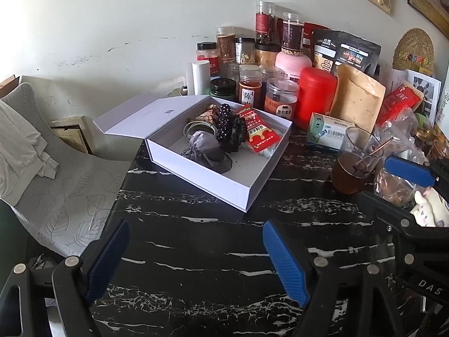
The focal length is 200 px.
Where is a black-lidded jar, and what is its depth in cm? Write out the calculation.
Pixel: (222, 87)
Edges: (210, 89), (236, 90)
Size in the image = √((236 - 210)² + (90 - 89)²) = 26 px
Physical size ≈ 7.0 cm
Distance = focal length × physical size / size in the image = 200 × 7.0 / 26 = 53.8 cm
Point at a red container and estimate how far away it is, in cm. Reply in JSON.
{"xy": [317, 84], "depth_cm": 38.7}
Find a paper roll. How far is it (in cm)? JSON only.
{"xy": [200, 67], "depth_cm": 51.6}
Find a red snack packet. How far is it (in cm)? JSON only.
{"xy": [261, 136], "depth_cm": 39.8}
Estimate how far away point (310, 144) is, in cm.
43.4
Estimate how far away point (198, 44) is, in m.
0.55
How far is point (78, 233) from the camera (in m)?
0.61
